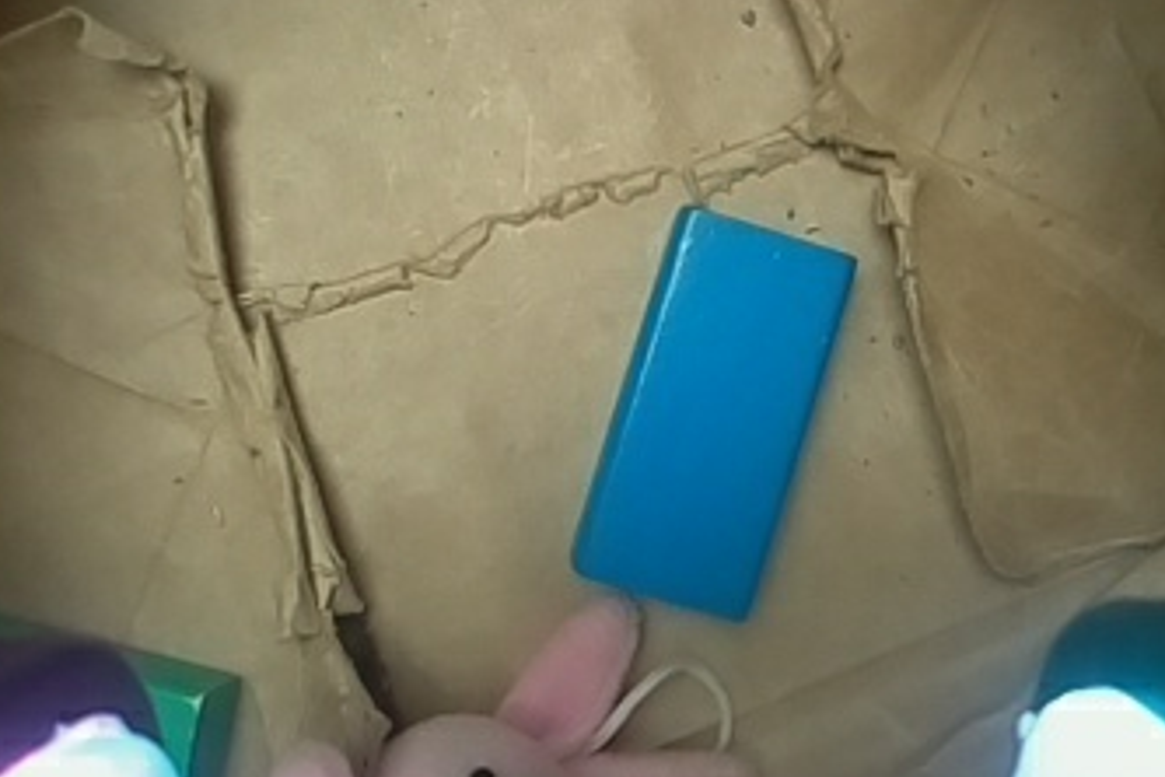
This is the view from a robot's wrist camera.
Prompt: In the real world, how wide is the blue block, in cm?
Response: I'd say 2.9 centimetres.

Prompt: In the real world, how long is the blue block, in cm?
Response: Roughly 6.0 centimetres.

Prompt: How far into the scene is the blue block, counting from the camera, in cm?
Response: I'd estimate 18.3 centimetres.

